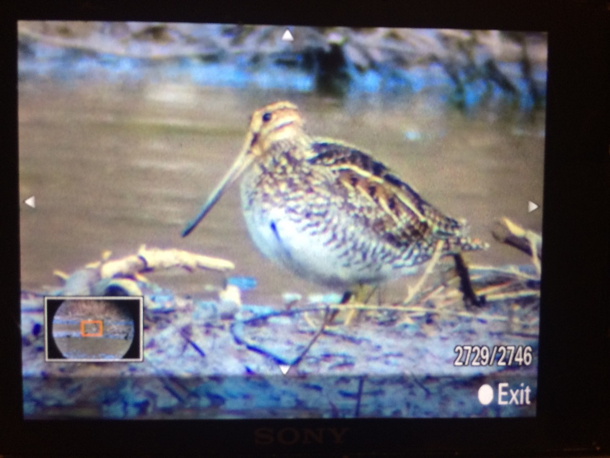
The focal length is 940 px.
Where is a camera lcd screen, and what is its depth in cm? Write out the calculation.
Pixel: (284, 222)
Endpoints: (21, 219), (541, 222)
Span in the image = sqrt((541 - 21)**2 + (222 - 219)**2) = 520 px
Physical span ~ 6.1 cm
Distance = focal length * physical span / span in the image = 940 * 6.1 / 520 = 11.0 cm
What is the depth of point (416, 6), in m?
0.110
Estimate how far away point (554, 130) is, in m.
0.112
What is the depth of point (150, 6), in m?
0.109
